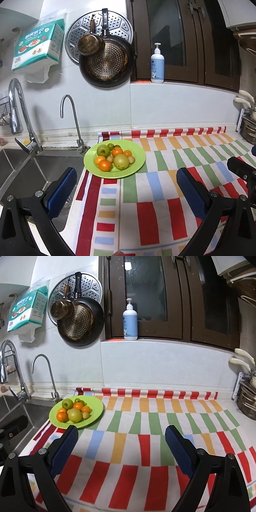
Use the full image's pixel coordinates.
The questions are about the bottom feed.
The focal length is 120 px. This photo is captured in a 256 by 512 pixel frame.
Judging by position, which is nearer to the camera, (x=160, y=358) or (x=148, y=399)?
(x=160, y=358)

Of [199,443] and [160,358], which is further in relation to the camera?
[160,358]

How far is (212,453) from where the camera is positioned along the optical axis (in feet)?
0.799

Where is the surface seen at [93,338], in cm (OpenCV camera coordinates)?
(-14.2, -19.4, 46.9)

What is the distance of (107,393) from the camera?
56.3 cm

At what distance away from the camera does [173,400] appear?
0.521 meters

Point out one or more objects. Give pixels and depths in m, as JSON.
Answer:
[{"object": "striped cloth", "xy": [159, 423], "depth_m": 0.387}]

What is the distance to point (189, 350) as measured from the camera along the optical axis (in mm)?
466

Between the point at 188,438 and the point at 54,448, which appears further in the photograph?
the point at 188,438

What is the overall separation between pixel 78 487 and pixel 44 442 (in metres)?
0.193

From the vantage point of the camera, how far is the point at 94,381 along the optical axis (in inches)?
22.52

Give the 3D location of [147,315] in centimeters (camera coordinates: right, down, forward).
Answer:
(9.2, -31.9, 49.7)

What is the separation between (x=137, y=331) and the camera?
488 mm

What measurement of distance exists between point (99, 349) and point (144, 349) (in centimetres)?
19.3

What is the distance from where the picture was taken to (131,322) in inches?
17.85

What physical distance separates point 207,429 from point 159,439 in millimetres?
186

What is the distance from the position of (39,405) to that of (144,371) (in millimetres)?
567

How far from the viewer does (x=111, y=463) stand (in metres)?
0.251
